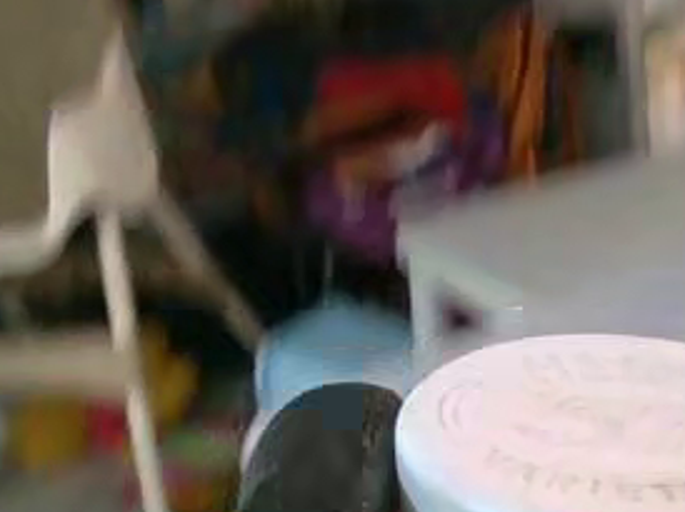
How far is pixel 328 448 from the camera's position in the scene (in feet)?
0.265

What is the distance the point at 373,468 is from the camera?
7.7 centimetres

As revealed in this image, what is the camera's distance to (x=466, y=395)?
0.280 ft

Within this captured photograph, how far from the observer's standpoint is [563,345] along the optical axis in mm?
100

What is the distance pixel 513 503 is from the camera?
0.067 m

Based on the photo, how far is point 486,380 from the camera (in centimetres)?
9.0

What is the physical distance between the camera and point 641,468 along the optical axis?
7.1 cm
